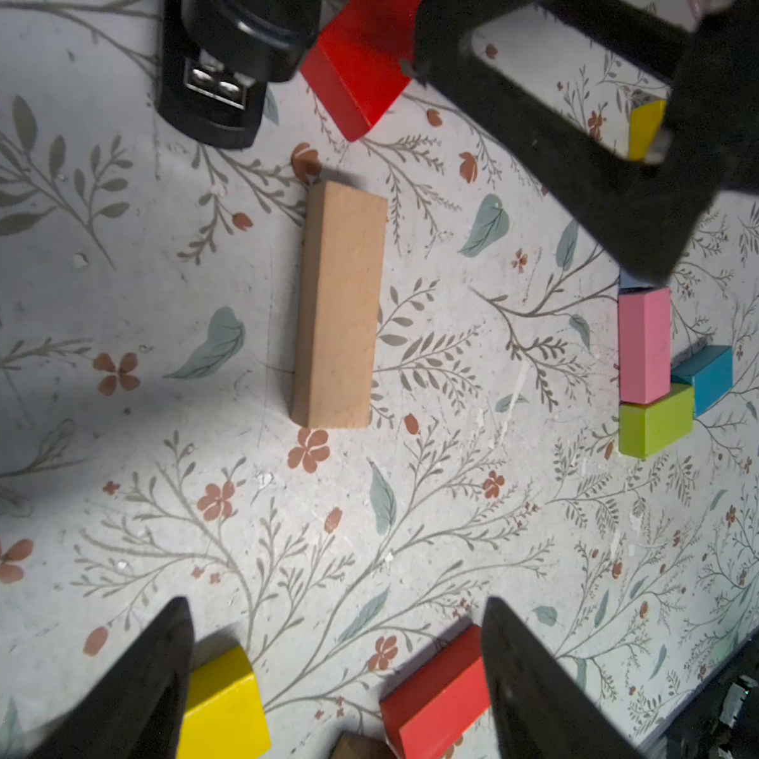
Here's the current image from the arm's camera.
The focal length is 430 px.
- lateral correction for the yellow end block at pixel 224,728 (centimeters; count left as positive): 3
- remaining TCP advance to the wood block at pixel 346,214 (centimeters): 8
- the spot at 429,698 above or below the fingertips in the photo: below
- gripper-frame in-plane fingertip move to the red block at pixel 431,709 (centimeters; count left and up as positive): (-4, -11)
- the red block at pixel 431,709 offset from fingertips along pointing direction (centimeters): 4
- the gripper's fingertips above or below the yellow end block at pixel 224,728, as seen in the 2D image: above
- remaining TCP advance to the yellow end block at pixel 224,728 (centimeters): 1
